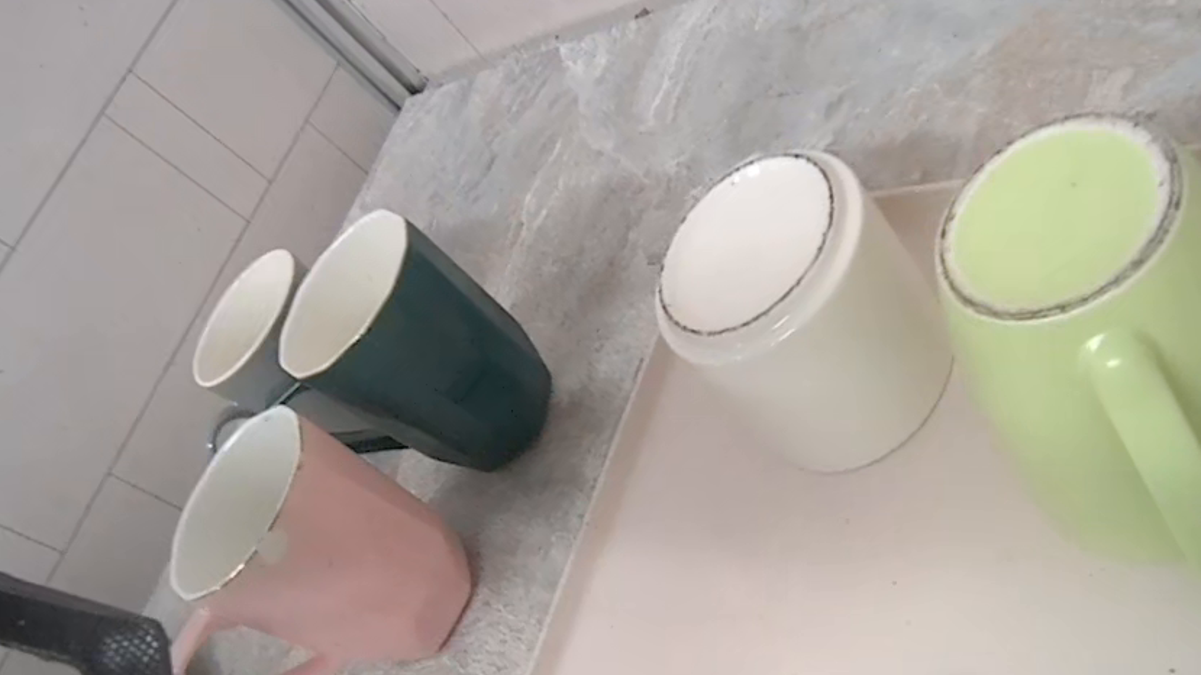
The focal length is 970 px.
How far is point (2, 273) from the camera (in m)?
0.665
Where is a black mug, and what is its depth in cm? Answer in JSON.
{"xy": [403, 346], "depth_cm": 42.4}
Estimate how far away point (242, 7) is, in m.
0.768
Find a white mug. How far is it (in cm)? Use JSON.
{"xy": [798, 310], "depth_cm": 30.8}
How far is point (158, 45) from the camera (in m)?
0.728
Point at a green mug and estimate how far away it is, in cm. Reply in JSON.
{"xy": [1127, 341], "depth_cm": 21.7}
